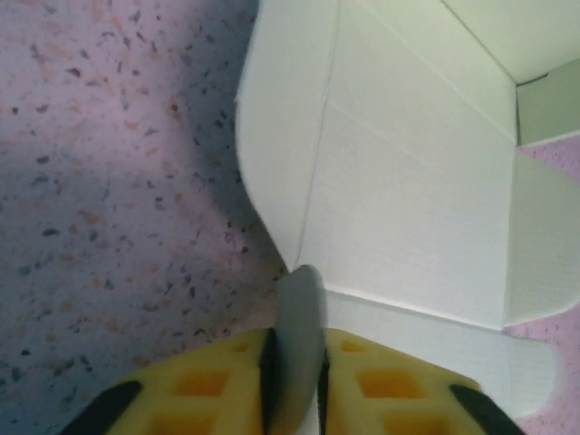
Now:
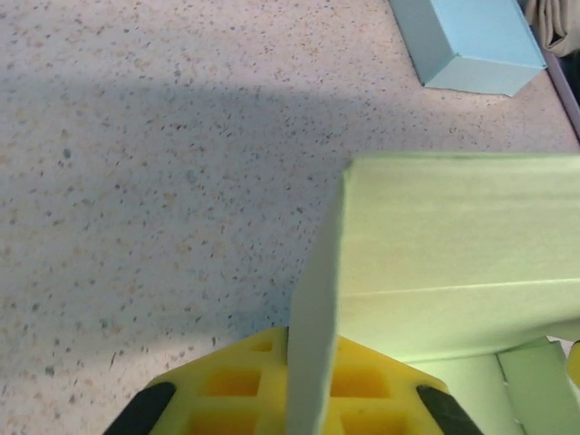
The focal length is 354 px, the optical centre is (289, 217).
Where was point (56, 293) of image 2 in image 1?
out of view
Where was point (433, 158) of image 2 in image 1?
moved
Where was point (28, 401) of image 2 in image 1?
out of view
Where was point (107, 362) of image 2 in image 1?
out of view
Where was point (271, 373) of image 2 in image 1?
on the gripper
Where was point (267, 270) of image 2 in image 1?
[167, 82]
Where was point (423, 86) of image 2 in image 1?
out of view
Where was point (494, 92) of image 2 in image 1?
out of view
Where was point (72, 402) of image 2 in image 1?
out of view
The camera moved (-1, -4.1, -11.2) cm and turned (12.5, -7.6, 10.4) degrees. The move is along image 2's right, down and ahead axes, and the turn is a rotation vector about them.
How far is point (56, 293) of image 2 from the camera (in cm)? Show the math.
In image 1: out of view, so can't triangulate
Depth: about 16.3 cm
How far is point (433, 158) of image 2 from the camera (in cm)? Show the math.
In image 1: it moved, so can't triangulate
Depth: about 5.8 cm
